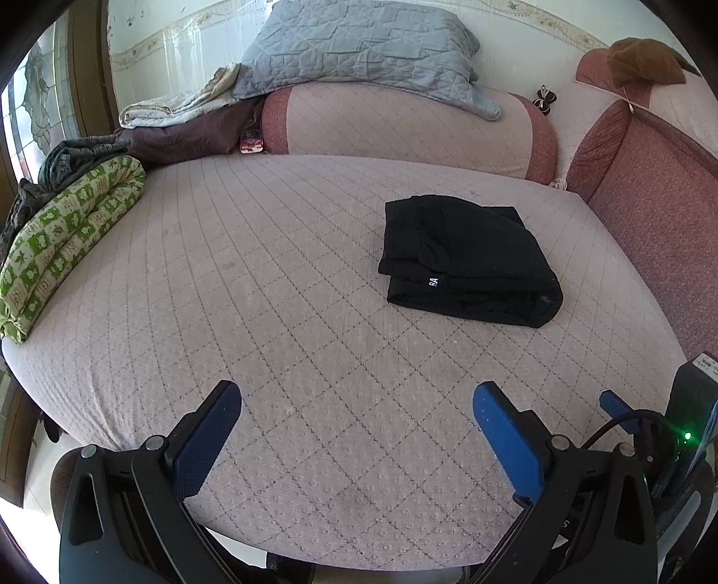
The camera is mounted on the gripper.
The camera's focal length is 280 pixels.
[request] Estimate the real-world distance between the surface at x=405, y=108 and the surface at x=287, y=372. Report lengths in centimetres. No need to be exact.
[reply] About 61 centimeters.
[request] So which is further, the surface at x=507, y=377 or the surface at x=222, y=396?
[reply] The surface at x=507, y=377.
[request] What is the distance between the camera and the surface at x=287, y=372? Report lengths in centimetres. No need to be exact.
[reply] About 22 centimeters.
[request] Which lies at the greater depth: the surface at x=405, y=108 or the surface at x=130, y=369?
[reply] The surface at x=405, y=108.
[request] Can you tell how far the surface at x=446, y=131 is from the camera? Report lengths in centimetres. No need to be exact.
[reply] About 54 centimeters.
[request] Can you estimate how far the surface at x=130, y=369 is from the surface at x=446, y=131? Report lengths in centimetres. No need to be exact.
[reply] About 72 centimeters.
